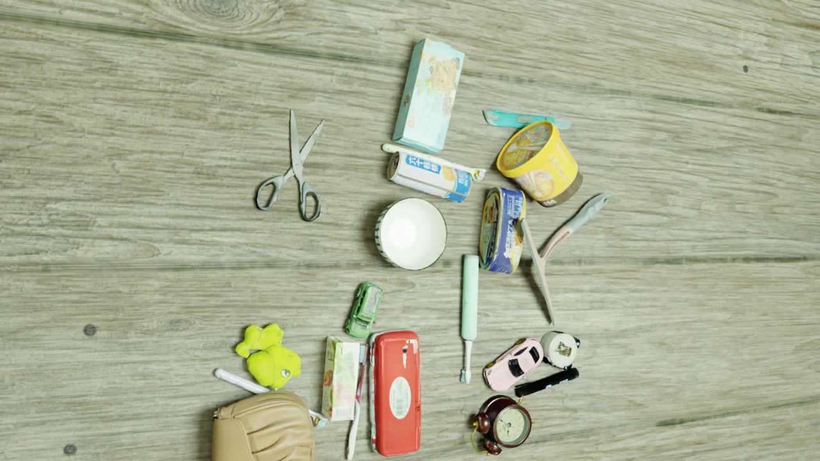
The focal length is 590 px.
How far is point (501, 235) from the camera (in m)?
0.99
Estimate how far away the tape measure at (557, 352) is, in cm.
108.3
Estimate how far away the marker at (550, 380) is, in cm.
108.3
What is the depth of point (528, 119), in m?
1.06
